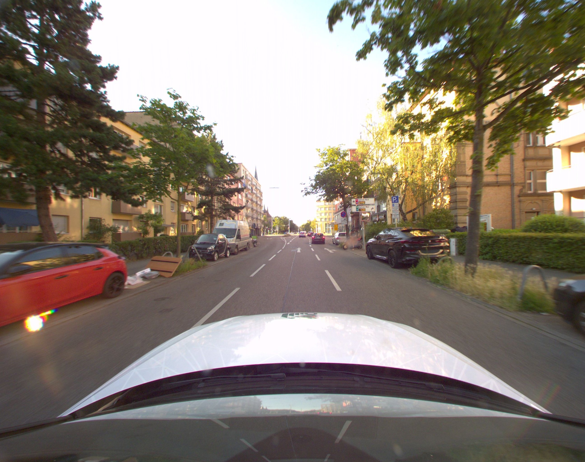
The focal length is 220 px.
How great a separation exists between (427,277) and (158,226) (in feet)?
76.7

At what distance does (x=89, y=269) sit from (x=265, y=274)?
4606mm

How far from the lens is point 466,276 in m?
5.69

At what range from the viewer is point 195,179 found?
880 centimetres

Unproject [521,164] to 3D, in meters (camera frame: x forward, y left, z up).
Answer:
(18.16, -18.69, 5.33)

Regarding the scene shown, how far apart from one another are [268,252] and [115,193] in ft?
32.7

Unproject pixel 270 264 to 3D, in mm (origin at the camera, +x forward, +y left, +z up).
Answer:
(10232, 1237, -1610)

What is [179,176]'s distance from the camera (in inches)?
327

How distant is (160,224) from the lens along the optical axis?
22216mm

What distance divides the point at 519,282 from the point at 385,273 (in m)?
3.38

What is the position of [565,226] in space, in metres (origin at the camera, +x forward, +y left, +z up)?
(10.12, -12.44, 0.16)

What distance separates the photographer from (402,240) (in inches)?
333

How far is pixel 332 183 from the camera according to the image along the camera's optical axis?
56.9 ft

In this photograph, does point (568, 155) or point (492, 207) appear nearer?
point (568, 155)

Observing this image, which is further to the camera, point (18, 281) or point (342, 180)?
point (342, 180)

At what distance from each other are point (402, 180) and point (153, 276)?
23.1 meters

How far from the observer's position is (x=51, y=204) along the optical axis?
9.84m

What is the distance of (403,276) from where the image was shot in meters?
7.21

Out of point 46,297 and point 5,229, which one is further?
point 5,229

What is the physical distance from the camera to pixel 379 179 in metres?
19.3

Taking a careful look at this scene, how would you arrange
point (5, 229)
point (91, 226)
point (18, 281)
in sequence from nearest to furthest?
point (18, 281) < point (5, 229) < point (91, 226)

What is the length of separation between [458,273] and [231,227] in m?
14.4

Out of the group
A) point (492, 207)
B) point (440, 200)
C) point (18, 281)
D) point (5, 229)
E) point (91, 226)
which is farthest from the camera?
point (440, 200)
